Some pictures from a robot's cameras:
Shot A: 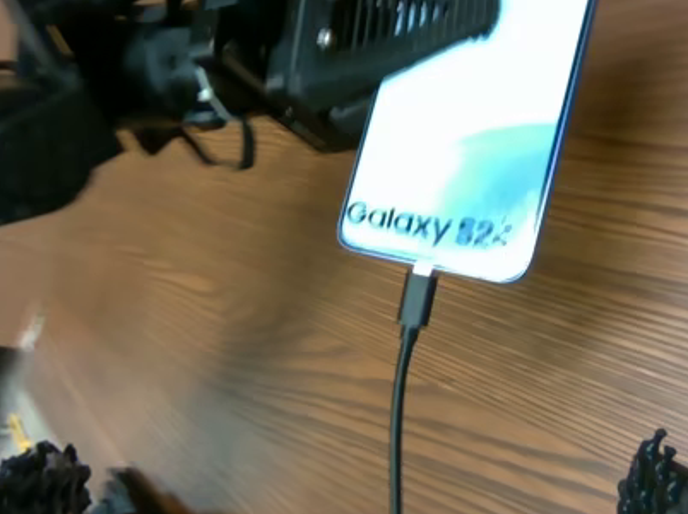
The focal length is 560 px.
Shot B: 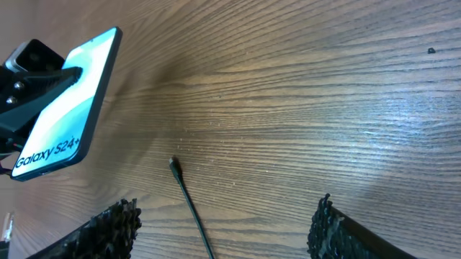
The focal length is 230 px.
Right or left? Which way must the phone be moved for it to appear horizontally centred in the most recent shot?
right

